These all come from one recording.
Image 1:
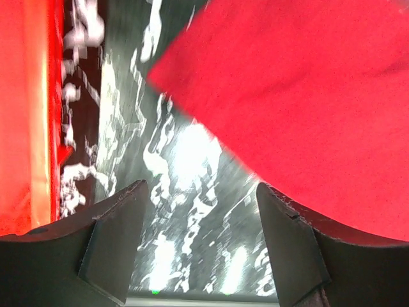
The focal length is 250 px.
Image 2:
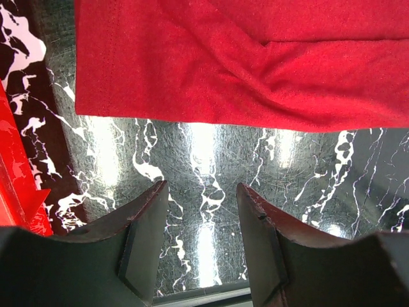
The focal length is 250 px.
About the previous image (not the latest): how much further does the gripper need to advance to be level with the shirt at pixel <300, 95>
around 0.133 m
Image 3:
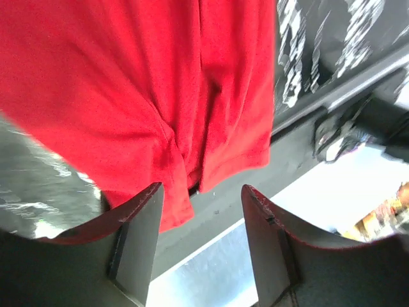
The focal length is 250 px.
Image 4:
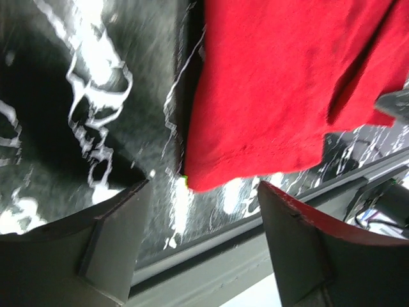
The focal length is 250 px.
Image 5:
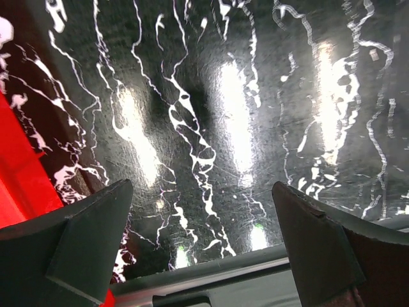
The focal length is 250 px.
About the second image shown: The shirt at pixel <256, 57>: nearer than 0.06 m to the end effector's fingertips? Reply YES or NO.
NO
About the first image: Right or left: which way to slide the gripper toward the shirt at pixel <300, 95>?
right
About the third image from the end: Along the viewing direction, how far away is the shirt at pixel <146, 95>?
around 0.212 m
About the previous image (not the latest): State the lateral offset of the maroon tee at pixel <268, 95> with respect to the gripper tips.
right by 0.040 m
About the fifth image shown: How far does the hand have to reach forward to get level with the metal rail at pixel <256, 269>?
around 0.015 m
